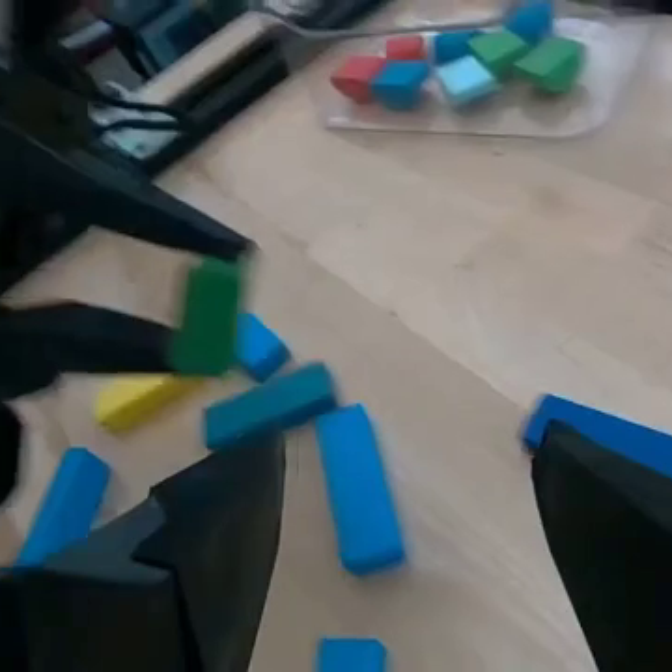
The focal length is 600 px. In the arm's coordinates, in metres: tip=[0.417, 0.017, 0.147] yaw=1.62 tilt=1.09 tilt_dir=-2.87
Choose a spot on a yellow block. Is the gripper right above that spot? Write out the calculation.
Yellow block: pixel (135, 394)
Where the gripper would land: (558, 636)
Offset right in the picture ≈ -0.208 m
Offset up in the picture ≈ 0.143 m
Picture right, in the arm's axes = (cos(yaw), sin(yaw)) = (cos(1.62), sin(1.62)) = (-0.049, 0.999)
Picture up, in the arm's axes = (-sin(yaw), cos(yaw)) = (-0.999, -0.049)
Move = offset right × picture right + offset up × picture up = -0.208 × (-0.049, 0.999) + 0.143 × (-0.999, -0.049) = (-0.133, -0.215) m
Target = tip + move = (0.417, 0.017) + (-0.133, -0.215) = (0.284, -0.198) m
Length of the move = √((-0.133)² + (-0.215)²) = 0.253 m
Lined up (within 0.02 m)? 0.253 ≥ 0.02, so no
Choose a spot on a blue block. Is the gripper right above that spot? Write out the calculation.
Blue block: pixel (665, 454)
Where the gripper would land: (558, 636)
Offset right in the picture ≈ 0.054 m
Offset up in the picture ≈ 0.057 m
Picture right, in the arm's axes = (cos(yaw), sin(yaw)) = (cos(1.62), sin(1.62)) = (-0.049, 0.999)
Picture up, in the arm's axes = (-sin(yaw), cos(yaw)) = (-0.999, -0.049)
Move = offset right × picture right + offset up × picture up = 0.054 × (-0.049, 0.999) + 0.057 × (-0.999, -0.049) = (-0.060, 0.051) m
Target = tip + move = (0.417, 0.017) + (-0.060, 0.051) = (0.357, 0.068) m
Length of the move = √((-0.060)² + 0.051²) = 0.079 m
Lined up (within 0.02 m)? 0.079 ≥ 0.02, so no
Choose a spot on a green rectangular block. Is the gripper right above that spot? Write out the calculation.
Green rectangular block: pixel (549, 66)
Where the gripper would land: (558, 636)
Offset right in the picture ≈ 0.066 m
Offset up in the picture ≈ 0.331 m
Picture right, in the arm's axes = (cos(yaw), sin(yaw)) = (cos(1.62), sin(1.62)) = (-0.049, 0.999)
Picture up, in the arm's axes = (-sin(yaw), cos(yaw)) = (-0.999, -0.049)
Move = offset right × picture right + offset up × picture up = 0.066 × (-0.049, 0.999) + 0.331 × (-0.999, -0.049) = (-0.334, 0.050) m
Target = tip + move = (0.417, 0.017) + (-0.334, 0.050) = (0.083, 0.067) m
Length of the move = √((-0.334)² + 0.050²) = 0.338 m
Lined up (within 0.02 m)? 0.338 ≥ 0.02, so no
